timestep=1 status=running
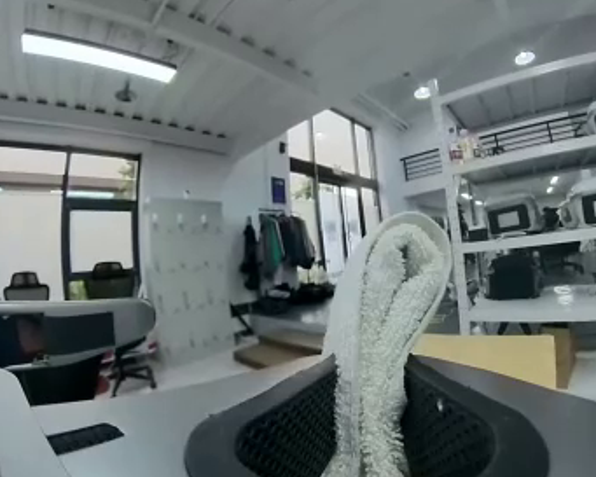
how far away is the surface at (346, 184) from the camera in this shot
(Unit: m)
6.22 m
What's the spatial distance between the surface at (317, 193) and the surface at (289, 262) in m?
2.03 m
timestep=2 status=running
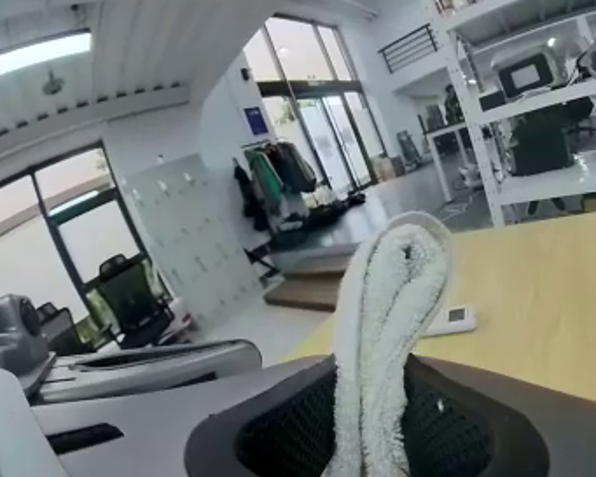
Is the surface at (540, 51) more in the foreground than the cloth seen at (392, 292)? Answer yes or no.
no
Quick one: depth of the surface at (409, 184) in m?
4.11 m
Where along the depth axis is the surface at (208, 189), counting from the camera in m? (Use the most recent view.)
3.06 m
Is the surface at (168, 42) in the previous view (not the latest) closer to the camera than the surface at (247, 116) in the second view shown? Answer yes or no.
yes
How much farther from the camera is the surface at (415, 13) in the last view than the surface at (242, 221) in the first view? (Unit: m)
0.70 m
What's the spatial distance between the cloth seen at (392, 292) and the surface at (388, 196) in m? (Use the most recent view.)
4.12 m
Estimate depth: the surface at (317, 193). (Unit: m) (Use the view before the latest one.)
5.55 m
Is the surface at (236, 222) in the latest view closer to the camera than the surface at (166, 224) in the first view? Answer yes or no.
no
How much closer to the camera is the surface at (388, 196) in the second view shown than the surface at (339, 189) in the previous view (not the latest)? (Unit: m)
2.17 m
